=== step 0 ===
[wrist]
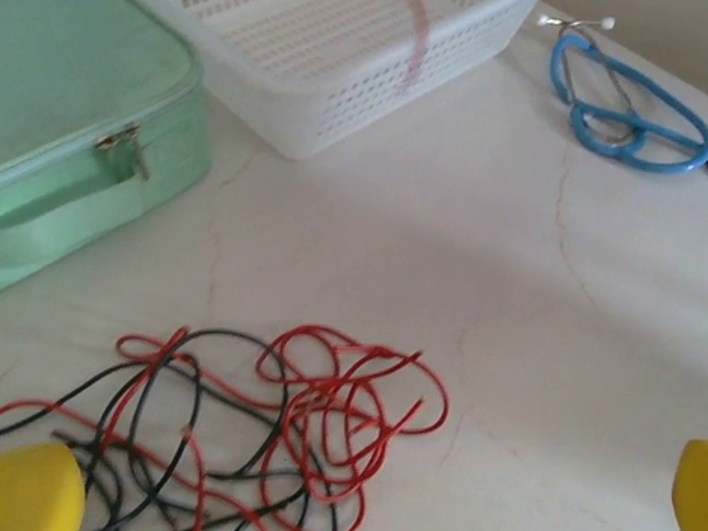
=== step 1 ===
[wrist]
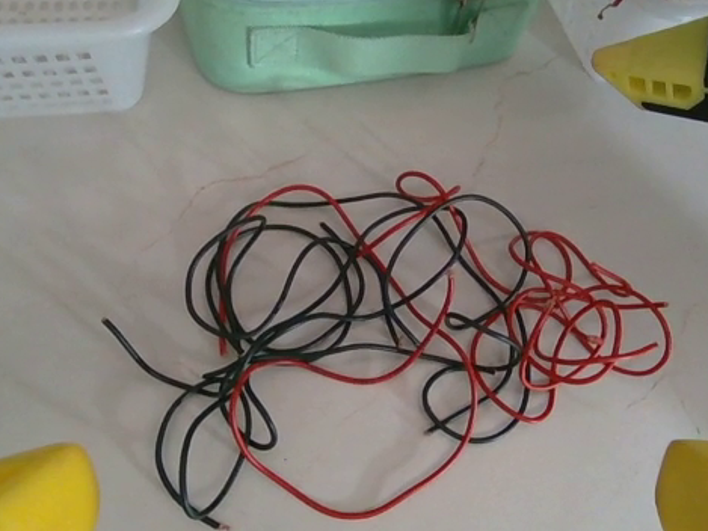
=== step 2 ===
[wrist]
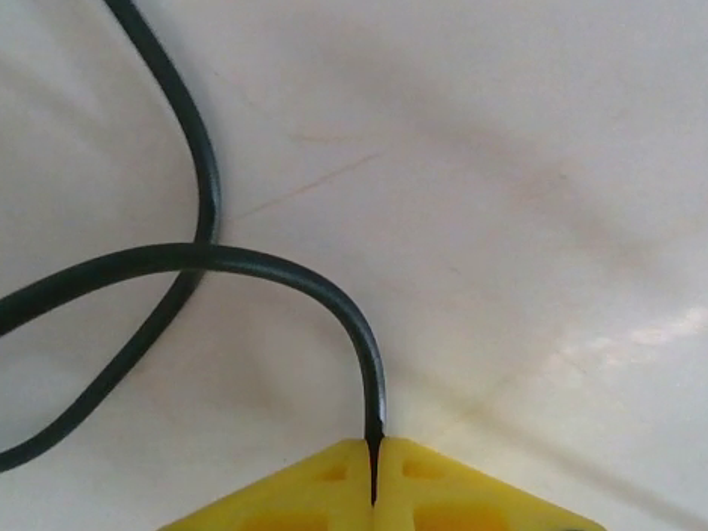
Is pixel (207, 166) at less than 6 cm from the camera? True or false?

False

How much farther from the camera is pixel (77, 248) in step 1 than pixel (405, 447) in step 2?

25.7 cm

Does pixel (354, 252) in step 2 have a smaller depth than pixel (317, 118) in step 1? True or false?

True

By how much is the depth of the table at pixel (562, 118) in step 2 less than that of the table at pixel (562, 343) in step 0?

30.8 cm

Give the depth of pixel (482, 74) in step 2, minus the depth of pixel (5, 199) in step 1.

-27.3 cm

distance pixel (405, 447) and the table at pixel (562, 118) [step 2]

Approximately 5.2 cm

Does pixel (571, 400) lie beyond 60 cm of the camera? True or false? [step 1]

False

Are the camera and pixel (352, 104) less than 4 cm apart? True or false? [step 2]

False

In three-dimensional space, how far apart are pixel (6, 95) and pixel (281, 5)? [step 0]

Approximately 31.2 cm

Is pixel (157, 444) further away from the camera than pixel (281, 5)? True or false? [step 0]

False

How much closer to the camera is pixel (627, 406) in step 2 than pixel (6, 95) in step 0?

26.8 cm

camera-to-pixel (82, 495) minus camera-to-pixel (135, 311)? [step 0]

Approximately -27.8 cm

